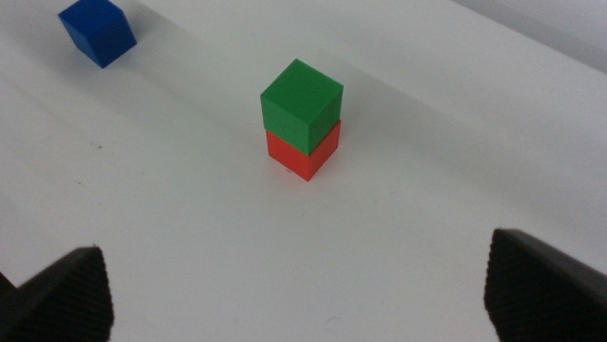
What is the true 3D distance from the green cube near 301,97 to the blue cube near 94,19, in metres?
About 0.253 m.

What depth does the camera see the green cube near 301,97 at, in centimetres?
The depth is 39.8 cm.

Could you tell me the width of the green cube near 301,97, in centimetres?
About 6.6 cm.

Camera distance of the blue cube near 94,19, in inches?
Depth: 19.9 in.

